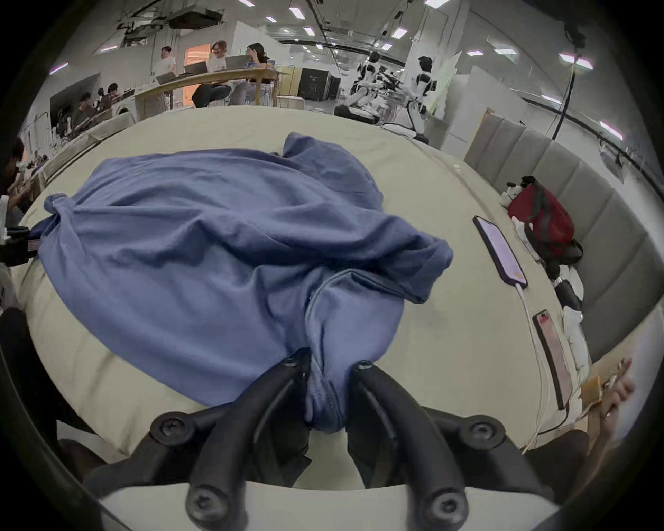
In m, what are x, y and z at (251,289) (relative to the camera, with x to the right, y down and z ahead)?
(-0.048, 0.014, 0.112)

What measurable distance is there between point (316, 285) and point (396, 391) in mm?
78

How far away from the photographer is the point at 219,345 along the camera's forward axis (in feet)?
0.306

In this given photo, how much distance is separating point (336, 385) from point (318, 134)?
53.9 cm

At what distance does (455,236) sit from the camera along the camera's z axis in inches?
10.04

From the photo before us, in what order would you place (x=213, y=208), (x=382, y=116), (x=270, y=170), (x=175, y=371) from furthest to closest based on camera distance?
(x=382, y=116), (x=270, y=170), (x=213, y=208), (x=175, y=371)

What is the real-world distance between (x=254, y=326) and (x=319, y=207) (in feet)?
0.304

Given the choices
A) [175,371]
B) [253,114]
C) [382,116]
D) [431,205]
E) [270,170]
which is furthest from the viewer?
[382,116]

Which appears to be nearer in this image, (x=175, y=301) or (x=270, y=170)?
(x=175, y=301)

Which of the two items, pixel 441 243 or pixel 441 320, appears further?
pixel 441 320

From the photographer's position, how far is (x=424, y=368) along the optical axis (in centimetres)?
12.3

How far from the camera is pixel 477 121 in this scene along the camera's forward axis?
1.775 meters

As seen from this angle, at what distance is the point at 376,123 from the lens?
9.998 ft

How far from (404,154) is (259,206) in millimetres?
491

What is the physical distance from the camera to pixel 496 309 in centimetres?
17.9

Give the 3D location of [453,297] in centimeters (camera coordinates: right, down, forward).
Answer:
(12.4, 3.2, 17.5)

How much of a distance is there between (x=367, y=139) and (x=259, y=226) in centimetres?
55.6

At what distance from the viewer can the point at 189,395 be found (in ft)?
0.247

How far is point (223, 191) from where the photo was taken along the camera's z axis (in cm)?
18.8

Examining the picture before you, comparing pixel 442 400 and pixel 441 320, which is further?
pixel 441 320

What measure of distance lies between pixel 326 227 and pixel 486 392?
197mm

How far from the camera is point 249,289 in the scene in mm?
112

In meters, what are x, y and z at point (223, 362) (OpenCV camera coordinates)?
(-0.059, 0.052, 0.088)
